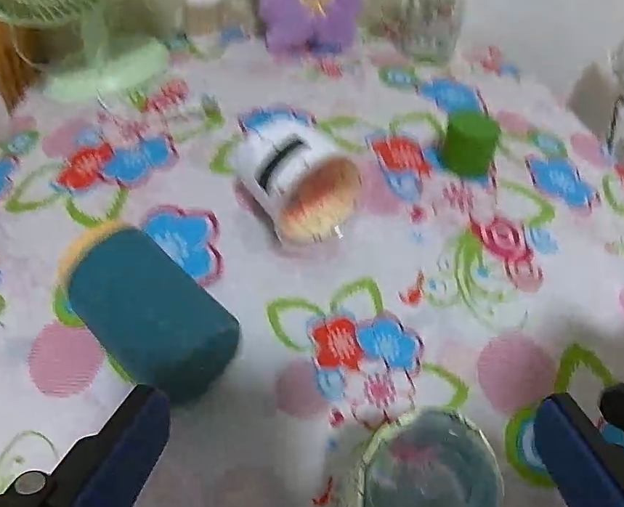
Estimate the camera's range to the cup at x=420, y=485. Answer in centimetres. 15.0
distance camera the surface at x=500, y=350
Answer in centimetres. 27.0
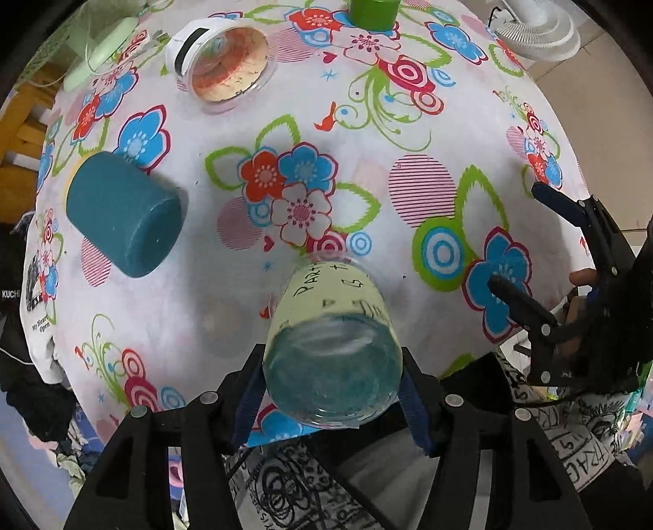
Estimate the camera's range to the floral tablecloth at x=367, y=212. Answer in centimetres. 16.8
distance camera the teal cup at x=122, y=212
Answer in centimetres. 10.9
